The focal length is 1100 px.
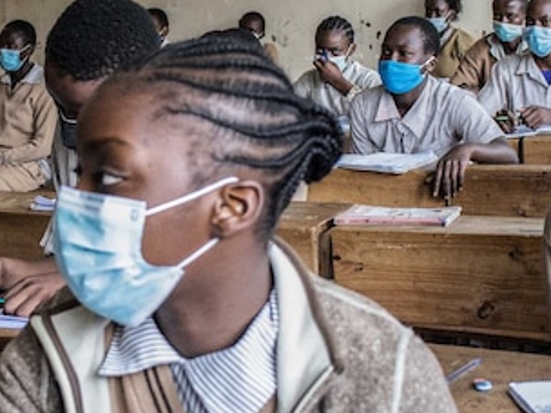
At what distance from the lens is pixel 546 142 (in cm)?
420

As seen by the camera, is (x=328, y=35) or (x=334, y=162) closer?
(x=334, y=162)

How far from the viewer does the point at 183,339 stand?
3.84 ft

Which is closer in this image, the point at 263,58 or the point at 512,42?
the point at 263,58

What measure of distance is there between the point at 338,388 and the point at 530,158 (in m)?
3.36

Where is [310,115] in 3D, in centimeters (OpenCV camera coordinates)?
(4, -10, 119)

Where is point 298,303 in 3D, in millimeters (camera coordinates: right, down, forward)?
(22, 98, 1121)

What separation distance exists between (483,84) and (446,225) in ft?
13.0

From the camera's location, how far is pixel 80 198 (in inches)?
44.6

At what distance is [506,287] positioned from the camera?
8.56ft

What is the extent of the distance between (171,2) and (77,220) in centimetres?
895

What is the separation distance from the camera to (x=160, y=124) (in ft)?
3.59

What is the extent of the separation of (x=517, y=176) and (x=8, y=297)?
1.79 meters

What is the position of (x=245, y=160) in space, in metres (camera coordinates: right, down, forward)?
(-0.03, -0.05, 1.13)

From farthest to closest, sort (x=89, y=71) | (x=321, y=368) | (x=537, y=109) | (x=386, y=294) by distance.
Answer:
(x=537, y=109) > (x=386, y=294) > (x=89, y=71) > (x=321, y=368)

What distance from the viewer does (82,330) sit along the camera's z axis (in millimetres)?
1155

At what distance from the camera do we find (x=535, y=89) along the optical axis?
227 inches

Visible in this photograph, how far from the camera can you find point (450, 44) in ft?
27.3

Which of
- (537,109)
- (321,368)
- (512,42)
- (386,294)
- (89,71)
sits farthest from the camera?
(512,42)

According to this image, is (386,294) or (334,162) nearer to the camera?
(334,162)

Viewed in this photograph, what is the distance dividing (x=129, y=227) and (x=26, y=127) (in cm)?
466

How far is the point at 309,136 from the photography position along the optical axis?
119 centimetres

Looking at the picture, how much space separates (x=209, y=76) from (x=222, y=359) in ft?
0.95
